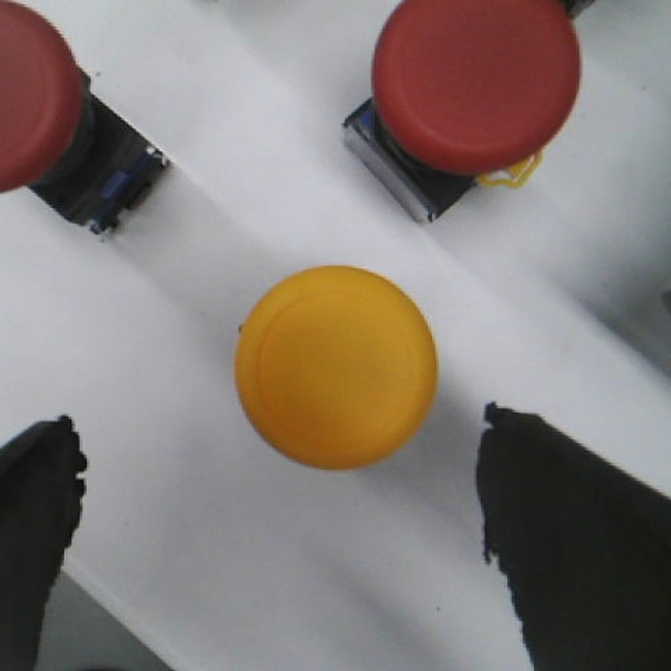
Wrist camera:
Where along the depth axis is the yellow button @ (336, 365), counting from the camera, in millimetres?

127 mm.

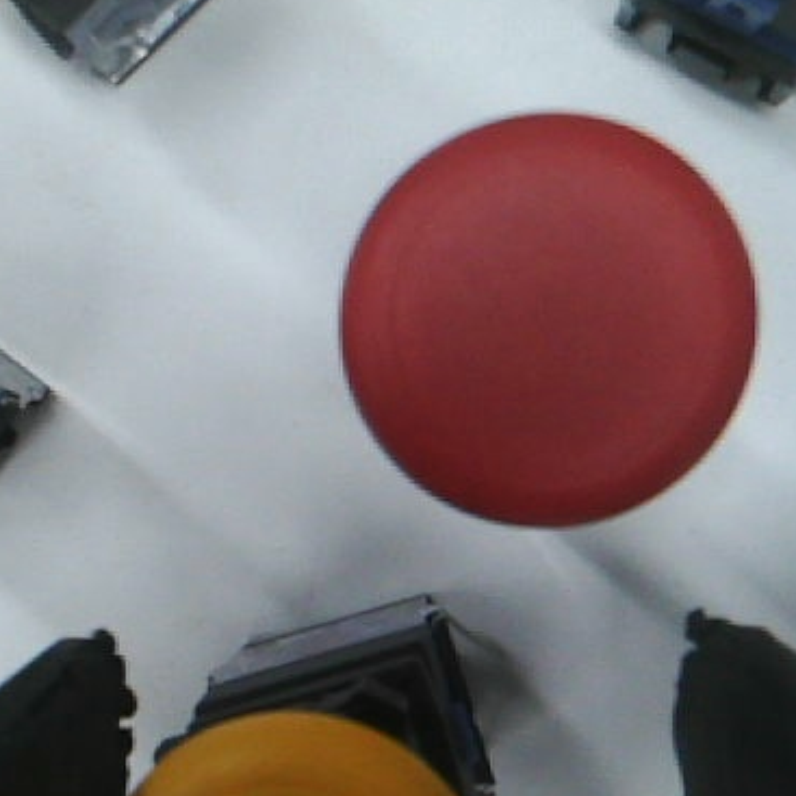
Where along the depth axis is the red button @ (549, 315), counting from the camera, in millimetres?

96 mm.

